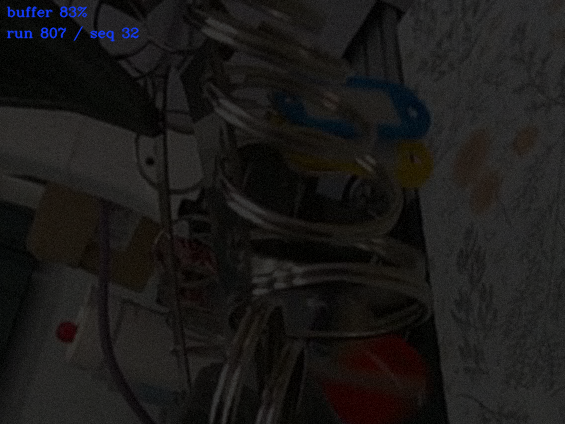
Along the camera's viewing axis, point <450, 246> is 49.5 centimetres out.
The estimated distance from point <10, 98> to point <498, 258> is 31.1 centimetres.
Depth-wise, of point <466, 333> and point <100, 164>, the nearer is point <466, 333>.
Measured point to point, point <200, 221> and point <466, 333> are 18.7 centimetres apart.
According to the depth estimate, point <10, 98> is 20.5 centimetres from the camera.
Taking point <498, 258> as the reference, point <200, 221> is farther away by 7.4 centimetres.
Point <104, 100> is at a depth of 18.0 centimetres.
